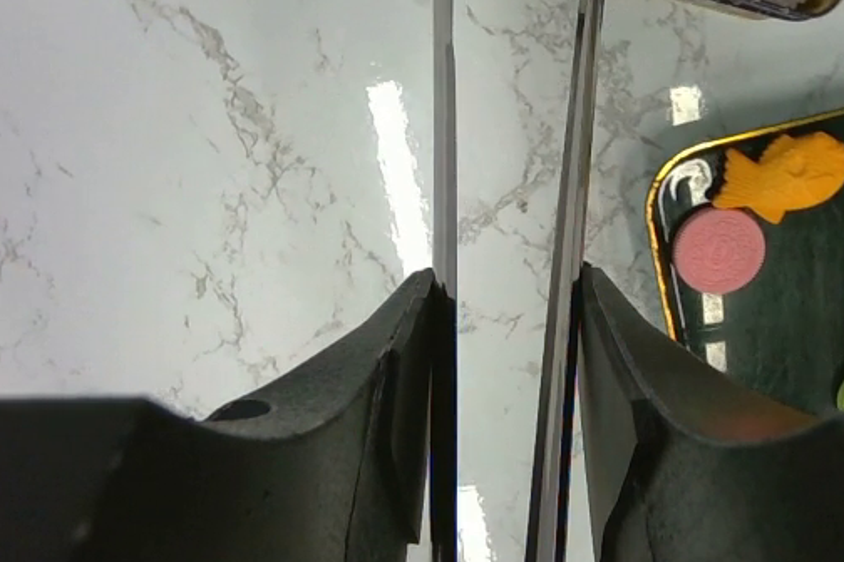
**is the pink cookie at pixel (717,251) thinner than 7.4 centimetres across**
yep

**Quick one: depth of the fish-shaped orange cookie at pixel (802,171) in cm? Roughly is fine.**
30 centimetres

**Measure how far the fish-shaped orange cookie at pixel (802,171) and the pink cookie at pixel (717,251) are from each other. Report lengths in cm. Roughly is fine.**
5 centimetres

